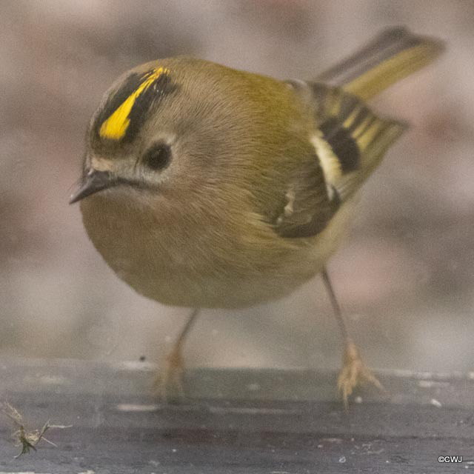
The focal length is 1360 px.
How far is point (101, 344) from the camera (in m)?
0.26
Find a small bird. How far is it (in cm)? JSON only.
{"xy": [236, 178], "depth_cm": 24.1}
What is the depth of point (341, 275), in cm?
31.0
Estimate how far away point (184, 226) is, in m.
0.23
